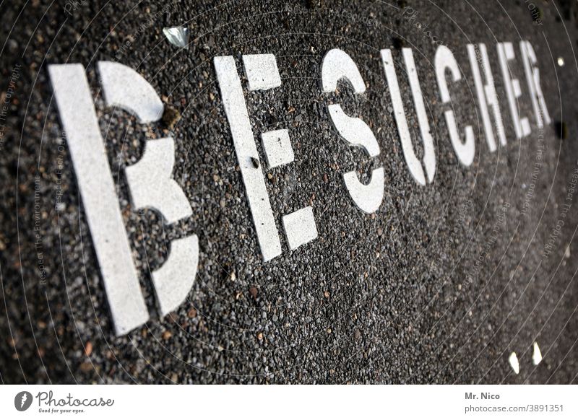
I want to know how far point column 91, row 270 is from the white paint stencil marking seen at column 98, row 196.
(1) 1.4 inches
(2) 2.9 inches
(2) 2.9 inches

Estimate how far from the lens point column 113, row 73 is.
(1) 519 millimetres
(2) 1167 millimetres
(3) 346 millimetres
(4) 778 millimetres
(4) 778 millimetres

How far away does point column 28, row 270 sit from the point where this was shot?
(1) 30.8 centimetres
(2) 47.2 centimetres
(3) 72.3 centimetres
(3) 72.3 centimetres

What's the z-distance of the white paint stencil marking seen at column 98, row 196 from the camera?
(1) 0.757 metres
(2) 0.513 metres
(1) 0.757 metres

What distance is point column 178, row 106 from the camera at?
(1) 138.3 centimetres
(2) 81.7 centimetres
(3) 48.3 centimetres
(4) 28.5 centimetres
(2) 81.7 centimetres

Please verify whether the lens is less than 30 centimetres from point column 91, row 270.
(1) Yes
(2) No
(2) No

